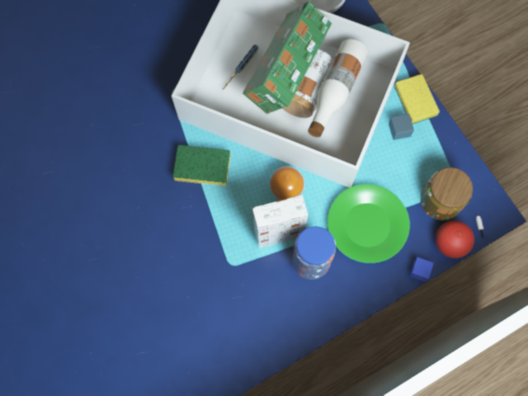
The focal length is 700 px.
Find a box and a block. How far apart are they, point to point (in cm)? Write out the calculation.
Box: at (287, 58), depth ~ 135.9 cm
Block: at (401, 126), depth ~ 146.3 cm
Gap in the image plane ~ 27.2 cm
Depth gap = 146.3 - 135.9 = 10.4 cm
Straight-line distance = sqrt(gap in the image plane**2 + depth gap**2) = sqrt(27.2**2 + 10.4**2) = 29.1 cm
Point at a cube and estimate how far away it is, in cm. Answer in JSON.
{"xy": [421, 269], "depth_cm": 138.2}
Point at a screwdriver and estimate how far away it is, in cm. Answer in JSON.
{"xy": [243, 62], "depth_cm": 153.6}
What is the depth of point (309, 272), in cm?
133.9
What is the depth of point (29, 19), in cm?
159.3
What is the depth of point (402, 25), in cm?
234.6
